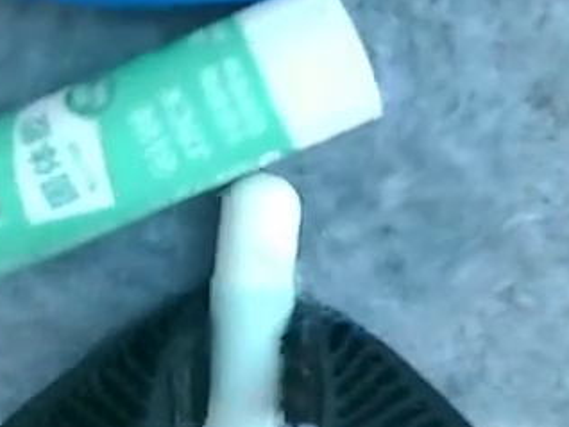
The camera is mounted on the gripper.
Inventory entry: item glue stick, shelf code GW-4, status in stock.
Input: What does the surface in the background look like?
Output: A mottled grey-blue surface.
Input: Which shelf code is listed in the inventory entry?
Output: The shelf code listed is GW-4.
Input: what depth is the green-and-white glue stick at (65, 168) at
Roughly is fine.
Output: roughly 10 centimetres
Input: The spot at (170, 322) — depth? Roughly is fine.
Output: roughly 11 centimetres
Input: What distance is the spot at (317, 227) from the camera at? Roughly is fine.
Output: roughly 12 centimetres
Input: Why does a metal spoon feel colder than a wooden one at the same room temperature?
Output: Metal conducts heat away from your hand faster than wood does.
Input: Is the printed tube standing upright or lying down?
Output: It is lying on its side.
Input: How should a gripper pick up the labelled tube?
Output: Grip it gently across its middle.
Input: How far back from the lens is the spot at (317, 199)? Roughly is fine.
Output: roughly 12 centimetres
